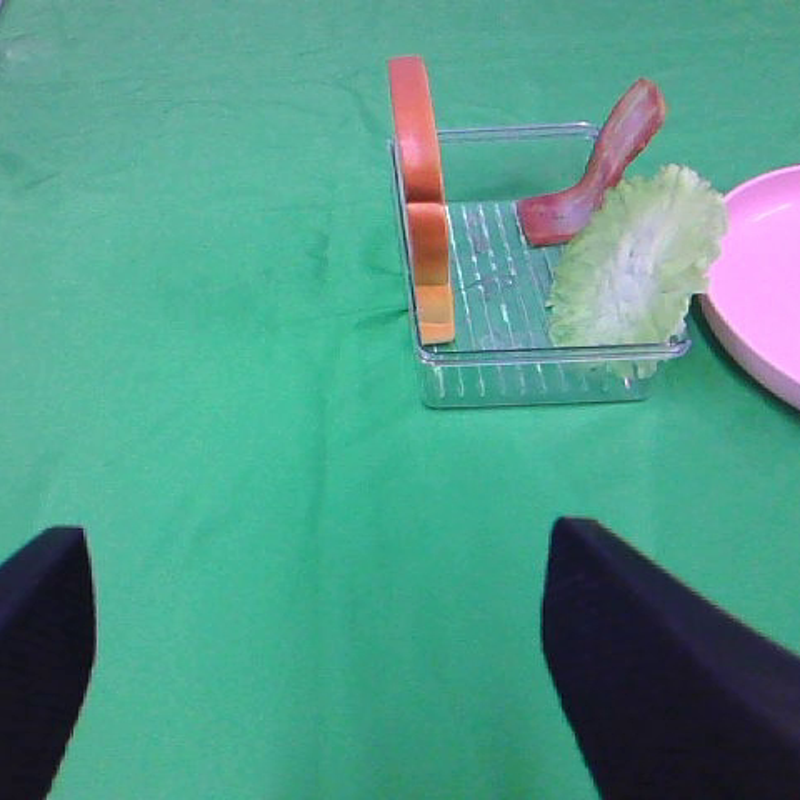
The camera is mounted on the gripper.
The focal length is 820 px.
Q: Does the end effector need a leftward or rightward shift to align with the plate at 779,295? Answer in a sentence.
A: From the hand's current position, the plate at 779,295 is to the right.
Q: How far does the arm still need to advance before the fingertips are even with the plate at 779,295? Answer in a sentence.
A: To be level with the plate at 779,295, the gripper must still advance 35 centimetres.
